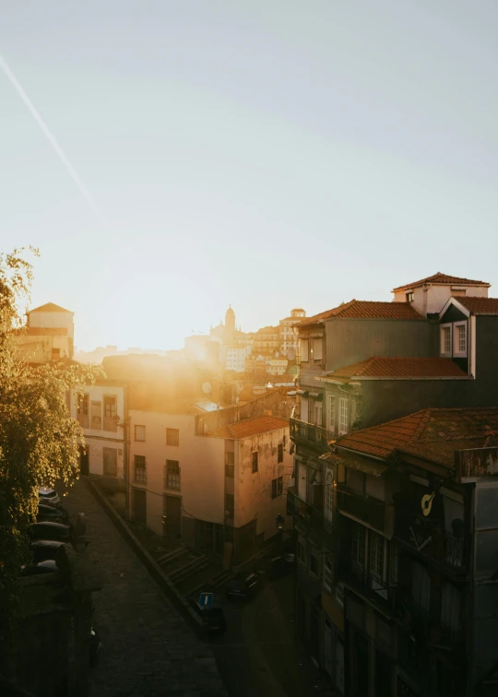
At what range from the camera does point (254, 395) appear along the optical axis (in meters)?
61.2

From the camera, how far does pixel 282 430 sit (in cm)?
4400

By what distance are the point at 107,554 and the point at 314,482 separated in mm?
11629

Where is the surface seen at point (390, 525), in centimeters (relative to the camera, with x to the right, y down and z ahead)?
(488, 609, 1928)

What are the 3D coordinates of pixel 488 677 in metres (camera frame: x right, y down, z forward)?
(6.46, 8.87, 15.09)

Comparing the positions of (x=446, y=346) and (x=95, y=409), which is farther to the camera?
(x=95, y=409)

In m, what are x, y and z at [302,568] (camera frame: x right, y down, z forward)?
(2.84, 11.57, 29.42)

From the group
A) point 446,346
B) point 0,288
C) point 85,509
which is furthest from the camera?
point 85,509

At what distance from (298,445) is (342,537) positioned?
25.5 feet

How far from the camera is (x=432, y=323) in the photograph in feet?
88.3

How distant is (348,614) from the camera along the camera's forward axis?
22.3 m

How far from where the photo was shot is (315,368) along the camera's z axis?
28047mm

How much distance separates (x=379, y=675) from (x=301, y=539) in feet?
32.7

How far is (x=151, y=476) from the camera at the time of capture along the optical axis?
4253cm

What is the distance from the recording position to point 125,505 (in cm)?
4450

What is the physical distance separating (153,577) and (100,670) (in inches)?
316

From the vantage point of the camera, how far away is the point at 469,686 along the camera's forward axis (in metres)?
15.0

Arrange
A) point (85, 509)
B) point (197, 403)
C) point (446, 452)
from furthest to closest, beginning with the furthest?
point (197, 403), point (85, 509), point (446, 452)

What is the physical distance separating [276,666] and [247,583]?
822 centimetres

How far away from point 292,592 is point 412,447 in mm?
21348

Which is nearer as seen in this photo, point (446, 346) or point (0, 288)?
point (0, 288)

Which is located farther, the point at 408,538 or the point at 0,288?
the point at 408,538

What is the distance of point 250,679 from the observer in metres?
25.5
